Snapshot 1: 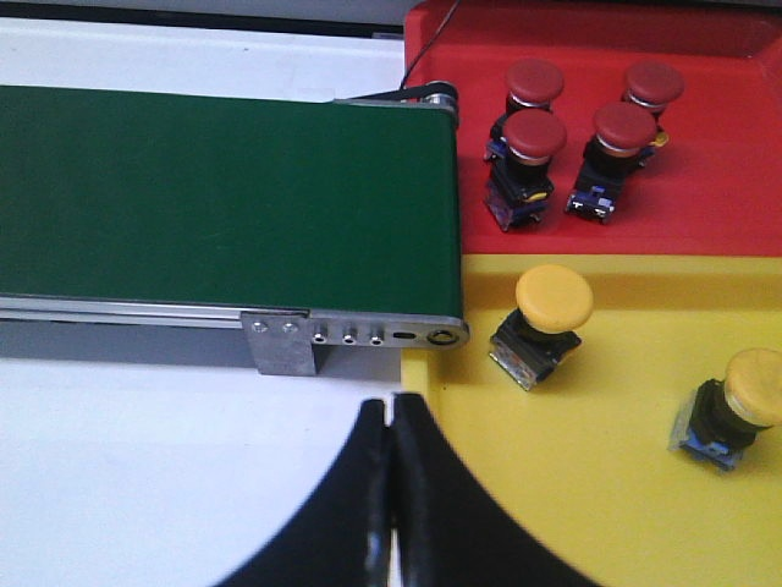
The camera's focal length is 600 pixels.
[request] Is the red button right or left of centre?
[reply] Right
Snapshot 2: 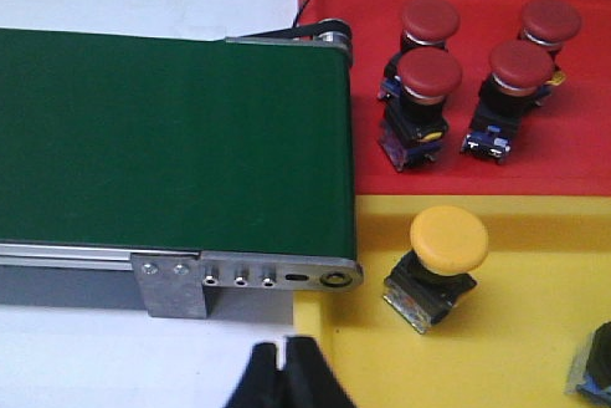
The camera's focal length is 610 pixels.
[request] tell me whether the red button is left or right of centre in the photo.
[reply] Right
